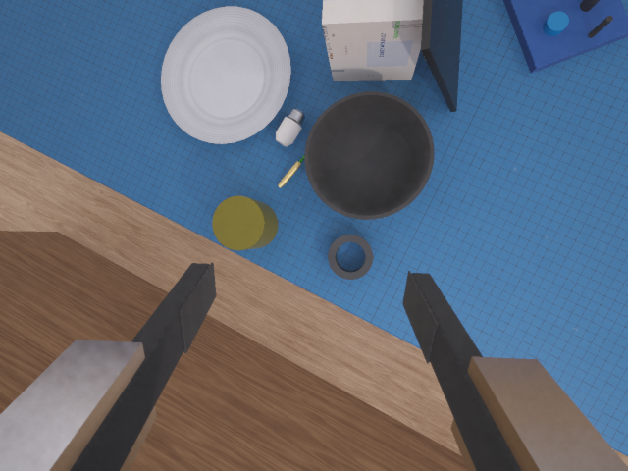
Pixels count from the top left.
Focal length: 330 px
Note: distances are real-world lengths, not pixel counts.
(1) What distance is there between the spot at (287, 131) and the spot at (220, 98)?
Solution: approx. 0.10 m
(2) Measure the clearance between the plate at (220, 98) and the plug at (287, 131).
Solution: approx. 0.01 m
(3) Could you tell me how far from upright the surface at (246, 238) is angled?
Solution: approx. 90°
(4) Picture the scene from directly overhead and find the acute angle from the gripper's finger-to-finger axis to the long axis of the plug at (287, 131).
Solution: approx. 60°
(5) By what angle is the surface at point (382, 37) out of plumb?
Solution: approx. 0°
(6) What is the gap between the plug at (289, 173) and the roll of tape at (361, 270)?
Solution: approx. 0.09 m
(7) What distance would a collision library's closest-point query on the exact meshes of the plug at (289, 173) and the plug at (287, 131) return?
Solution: approx. 0.02 m
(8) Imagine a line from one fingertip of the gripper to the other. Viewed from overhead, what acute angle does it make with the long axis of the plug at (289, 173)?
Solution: approx. 51°
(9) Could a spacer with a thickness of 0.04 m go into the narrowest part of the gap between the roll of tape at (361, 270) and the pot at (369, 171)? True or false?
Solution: false
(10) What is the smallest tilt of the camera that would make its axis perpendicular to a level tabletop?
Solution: approx. 9°
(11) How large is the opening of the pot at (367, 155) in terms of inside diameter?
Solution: approx. 0.11 m
